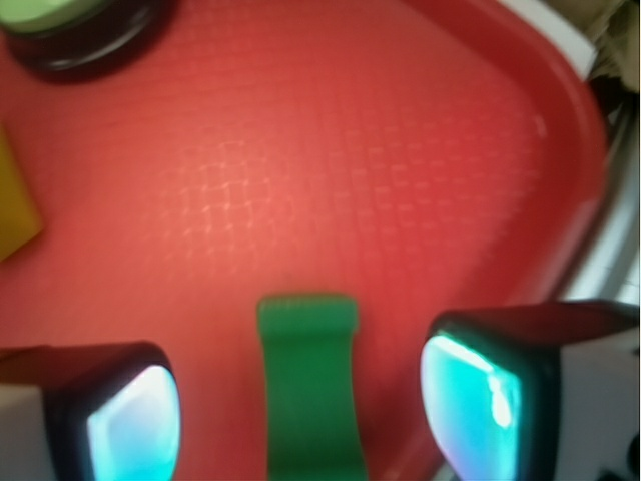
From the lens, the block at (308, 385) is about 10 cm away.
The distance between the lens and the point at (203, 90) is 14 cm.
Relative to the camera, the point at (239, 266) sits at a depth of 13 cm.
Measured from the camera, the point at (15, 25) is 11 cm away.
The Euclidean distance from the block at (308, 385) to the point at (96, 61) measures 16 cm.
